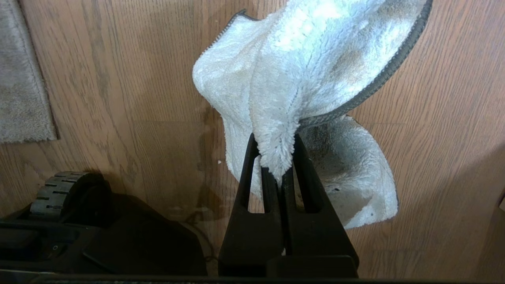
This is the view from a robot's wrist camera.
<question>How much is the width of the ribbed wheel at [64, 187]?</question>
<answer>58 mm</answer>
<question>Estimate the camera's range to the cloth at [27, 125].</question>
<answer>448 mm</answer>
